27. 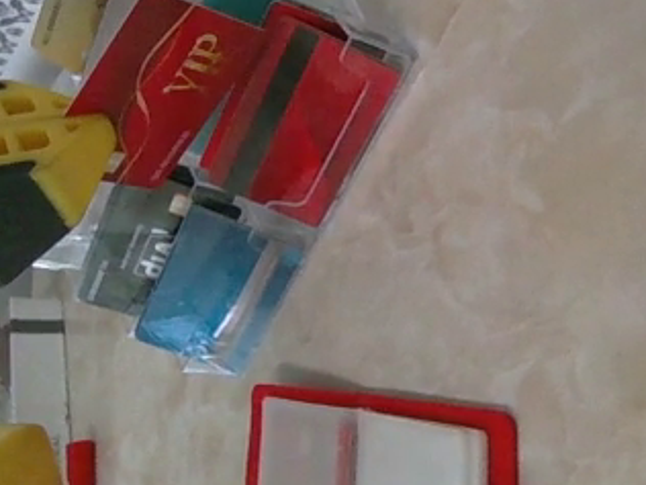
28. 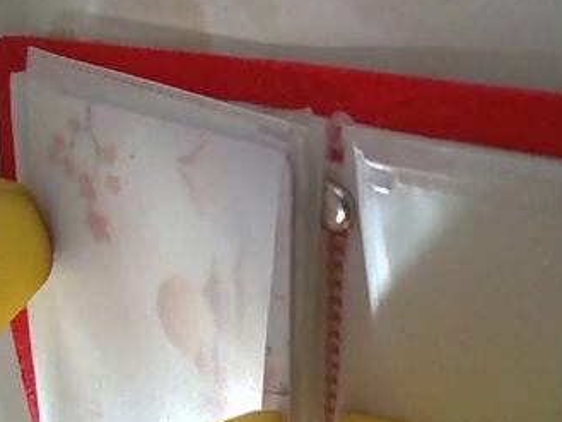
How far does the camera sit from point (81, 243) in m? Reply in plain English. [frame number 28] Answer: Depth: 0.116 m.
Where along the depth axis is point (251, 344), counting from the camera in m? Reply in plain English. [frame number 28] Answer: Estimated at 0.094 m.
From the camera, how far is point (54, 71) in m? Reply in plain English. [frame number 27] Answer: It's roughly 0.868 m from the lens.
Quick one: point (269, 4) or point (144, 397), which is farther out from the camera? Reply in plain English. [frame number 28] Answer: It would be point (144, 397).
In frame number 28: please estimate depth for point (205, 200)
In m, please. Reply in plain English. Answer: It's 0.093 m away.
